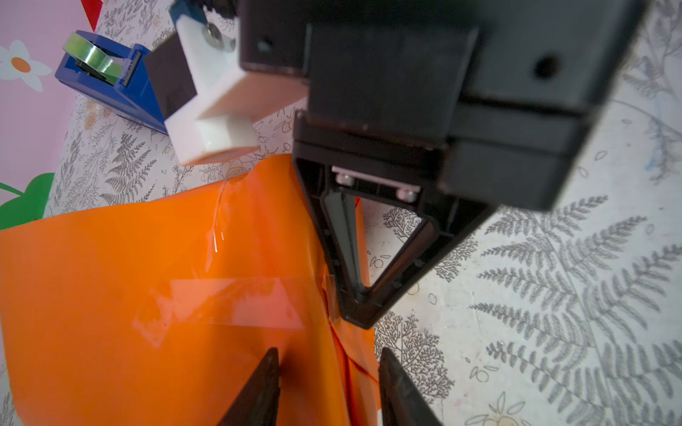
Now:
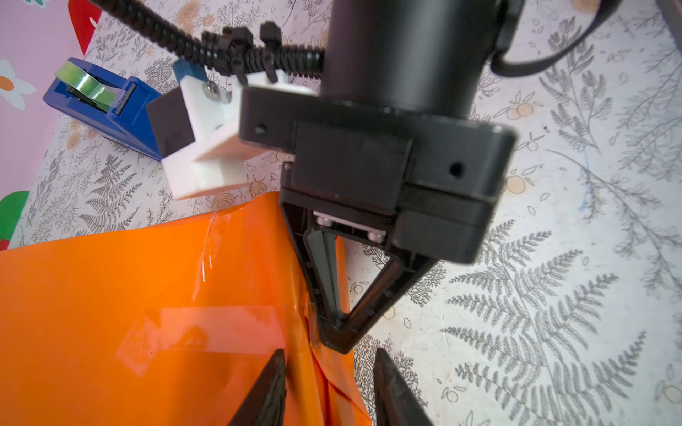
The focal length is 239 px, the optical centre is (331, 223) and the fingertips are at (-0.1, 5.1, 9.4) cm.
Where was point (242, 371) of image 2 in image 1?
[256, 345]
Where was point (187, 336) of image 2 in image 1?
[200, 308]
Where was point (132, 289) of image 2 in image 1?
[145, 261]
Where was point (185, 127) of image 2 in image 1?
[186, 79]
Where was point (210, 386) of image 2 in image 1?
[225, 359]
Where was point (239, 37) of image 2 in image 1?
out of view
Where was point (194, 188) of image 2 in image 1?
[200, 151]
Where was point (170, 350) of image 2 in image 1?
[184, 322]
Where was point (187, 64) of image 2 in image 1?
[184, 4]
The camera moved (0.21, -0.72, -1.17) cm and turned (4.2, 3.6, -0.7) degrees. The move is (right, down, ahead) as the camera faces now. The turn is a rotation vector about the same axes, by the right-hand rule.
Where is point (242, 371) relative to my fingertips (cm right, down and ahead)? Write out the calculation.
Same point in image 1: (256, 345)
Lens distortion: small
Without the rotation = (256, 345) rotated by (-4.2, -3.6, 0.7) degrees = (234, 370)
Shift in x = 234 - 242 = -8 px, too small to triangulate
Depth: about 10.3 cm
Right of the camera: about -3.8 cm
Down from the camera: about 6.0 cm
Offset = (right, down, depth) - fingertips = (-3.8, 6.0, 10.3) - (-0.1, 5.1, 9.4) = (-3.7, 0.9, 0.9) cm
Between the fingers? maybe
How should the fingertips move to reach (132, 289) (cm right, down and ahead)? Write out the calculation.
Same point in image 1: (145, 261)
Lens distortion: small
Without the rotation = (145, 261) rotated by (-4.2, -3.6, 0.7) degrees = (116, 279)
Shift in x = 116 - 132 = -16 px
Pixels from centre = 116 - 331 = -215 px
Depth = (focal length * move right - pixels from centre * move ahead) / shift = (239 * 0.21 - (-215) * (-1.17)) / (-16) = (50.19 - 251.55) / (-16) = -201.36 / (-16) = 12.6 cm
Right of the camera: about -10.5 cm
Down from the camera: about 3.2 cm
Offset = (right, down, depth) - fingertips = (-10.5, 3.2, 12.6) - (-0.1, 5.1, 9.4) = (-10.4, -1.9, 3.2) cm
Between the fingers? no
